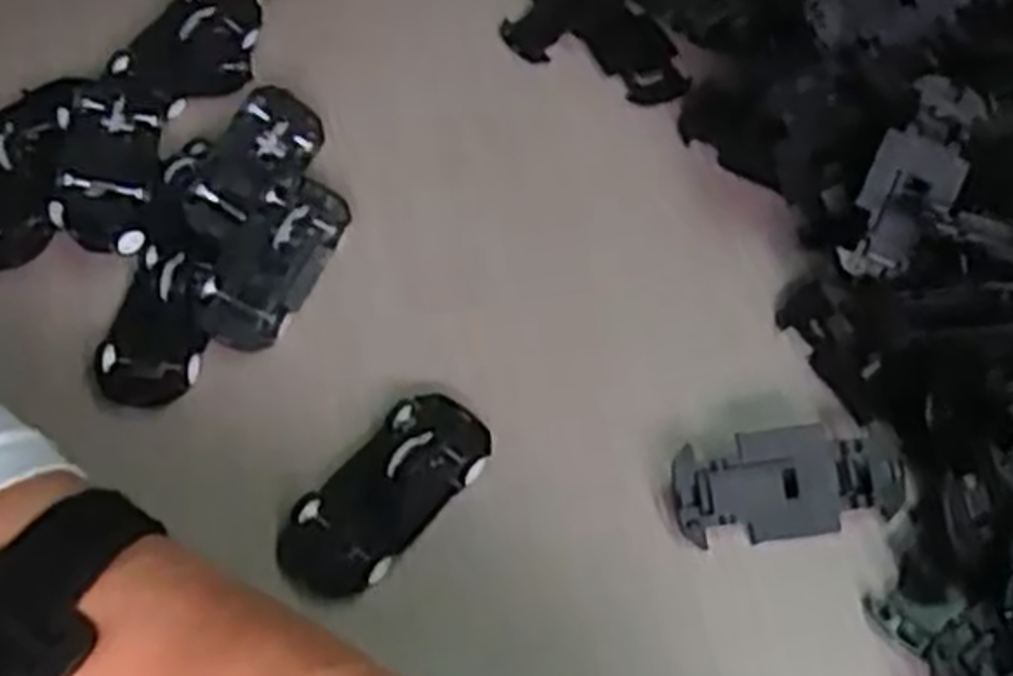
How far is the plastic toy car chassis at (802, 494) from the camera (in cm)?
32.8
